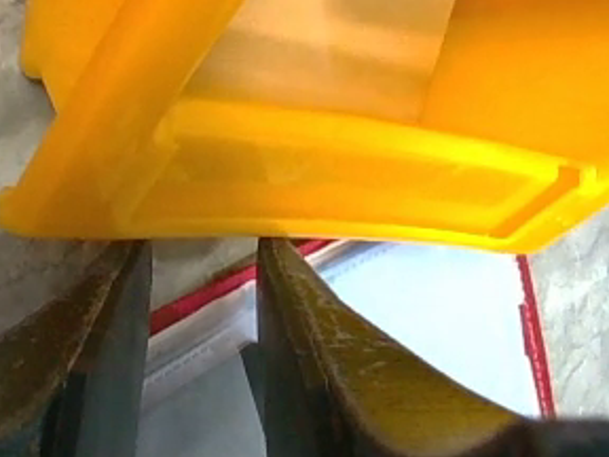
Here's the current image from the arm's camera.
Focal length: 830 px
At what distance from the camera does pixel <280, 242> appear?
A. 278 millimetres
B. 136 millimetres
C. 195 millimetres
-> B.
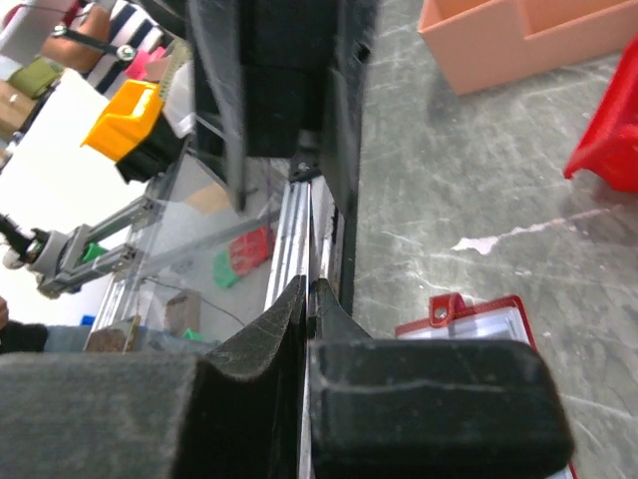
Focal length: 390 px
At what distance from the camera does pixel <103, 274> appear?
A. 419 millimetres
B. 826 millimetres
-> B.
